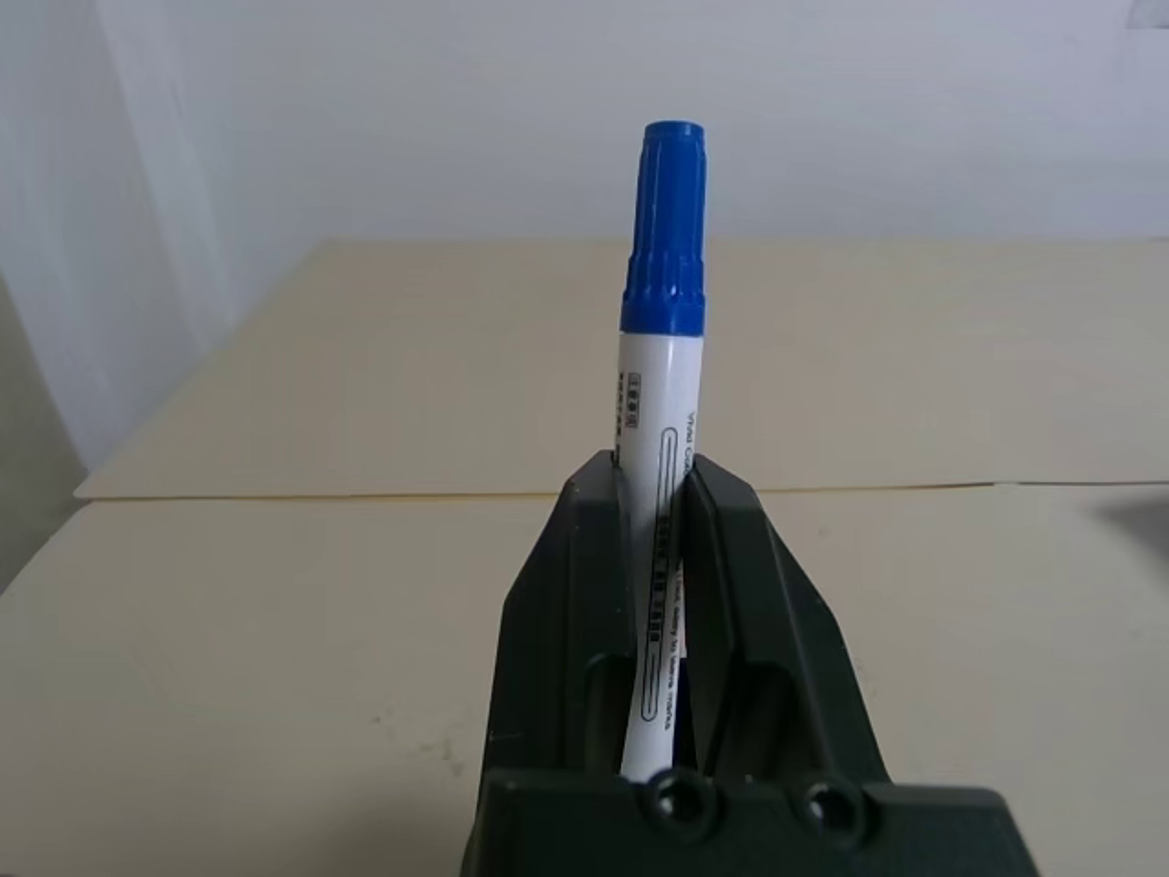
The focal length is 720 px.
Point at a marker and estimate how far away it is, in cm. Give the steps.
Location: (663, 306)
Endpoints: (616, 448), (692, 453)
Size in pixels = sqrt((692 - 616)^2 + (453 - 448)^2) = 76 px
Physical size: about 1.2 cm
Distance = focal length * physical size / size in pixels = 720 * 1.2 / 76 = 11.4 cm
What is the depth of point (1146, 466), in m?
0.38
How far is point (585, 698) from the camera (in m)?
0.07
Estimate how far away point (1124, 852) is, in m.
0.21
